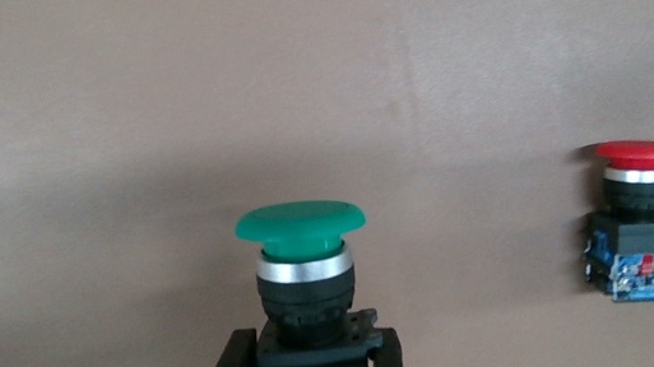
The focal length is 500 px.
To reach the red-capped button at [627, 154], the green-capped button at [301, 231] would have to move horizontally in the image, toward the right.
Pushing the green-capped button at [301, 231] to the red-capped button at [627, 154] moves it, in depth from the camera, farther
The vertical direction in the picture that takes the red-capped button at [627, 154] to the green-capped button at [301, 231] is down.
